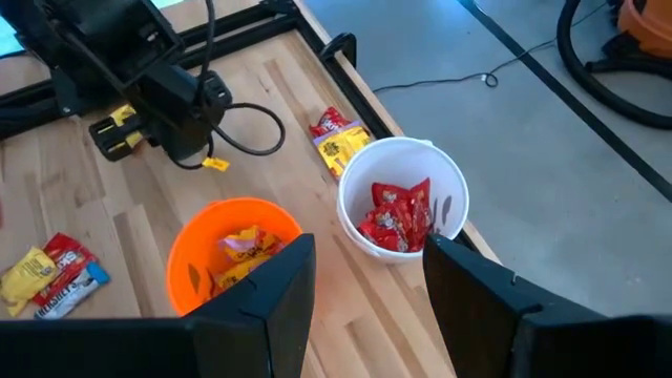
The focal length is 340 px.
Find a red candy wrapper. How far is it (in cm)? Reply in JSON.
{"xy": [332, 122], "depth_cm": 54.9}
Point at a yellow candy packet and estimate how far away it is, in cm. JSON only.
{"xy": [26, 278], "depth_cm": 42.5}
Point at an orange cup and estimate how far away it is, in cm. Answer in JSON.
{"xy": [229, 215], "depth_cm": 39.5}
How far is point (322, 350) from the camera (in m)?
0.419
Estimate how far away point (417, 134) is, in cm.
158.6
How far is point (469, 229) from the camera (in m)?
0.474
